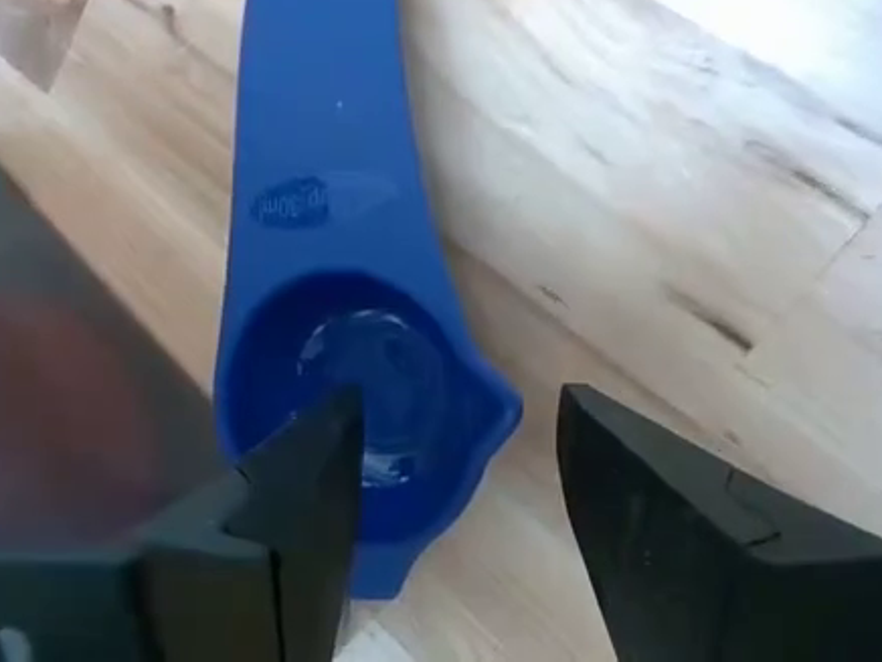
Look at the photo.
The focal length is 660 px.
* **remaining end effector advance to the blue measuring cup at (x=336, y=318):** 0.028m
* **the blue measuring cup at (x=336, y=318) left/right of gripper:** left
